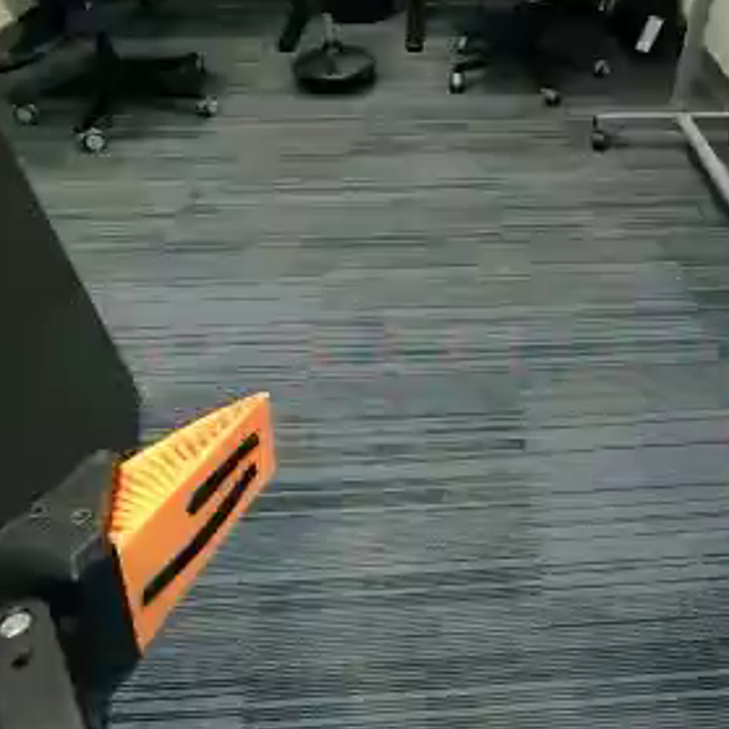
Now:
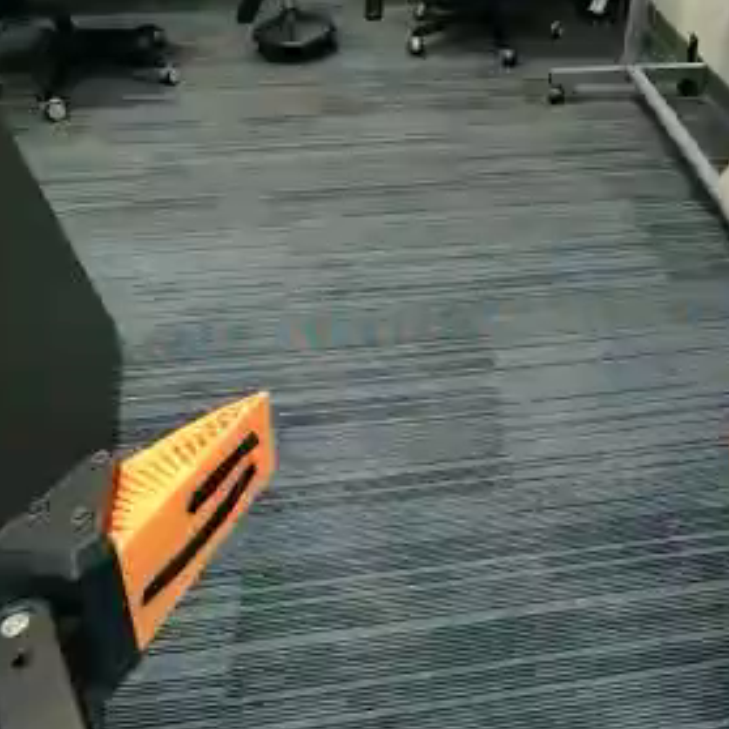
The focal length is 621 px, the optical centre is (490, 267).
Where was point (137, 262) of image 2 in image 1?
[162, 310]
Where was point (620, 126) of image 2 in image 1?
[667, 178]
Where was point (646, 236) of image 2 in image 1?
[693, 304]
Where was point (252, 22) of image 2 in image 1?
[293, 51]
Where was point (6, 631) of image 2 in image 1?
on the gripper
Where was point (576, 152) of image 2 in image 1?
[619, 205]
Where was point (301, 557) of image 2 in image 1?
[313, 667]
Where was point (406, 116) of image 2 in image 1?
[443, 158]
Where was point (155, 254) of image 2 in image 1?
[181, 302]
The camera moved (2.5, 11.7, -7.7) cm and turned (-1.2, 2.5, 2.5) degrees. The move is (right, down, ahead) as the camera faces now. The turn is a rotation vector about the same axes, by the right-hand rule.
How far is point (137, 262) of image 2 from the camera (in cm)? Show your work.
In image 1: (162, 310)
Lens distortion: small
Corrected for the turn = (162, 310) rotated by (1.2, -2.5, -2.5) degrees = (129, 313)
Shift in y = 313 - 262 = 51 px
Pixels from centre = 313 - 267 = 46 px
Depth = (focal length * move down - pixels from centre * move ahead) / shift = (621 * 11.7 - 46 * (-7.7)) / 51 = (7265.7 - (-354.2)) / 51 = 7619.9 / 51 = 149.4 cm
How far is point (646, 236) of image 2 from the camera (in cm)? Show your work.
In image 1: (693, 304)
Lens distortion: small
Corrected for the turn = (693, 304) rotated by (1.2, -2.5, -2.5) degrees = (664, 282)
Shift in y = 282 - 236 = 46 px
Pixels from centre = 282 - 267 = 15 px
Depth = (focal length * move down - pixels from centre * move ahead) / shift = (621 * 11.7 - 15 * (-7.7)) / 46 = (7265.7 - (-115.5)) / 46 = 7381.2 / 46 = 160.5 cm
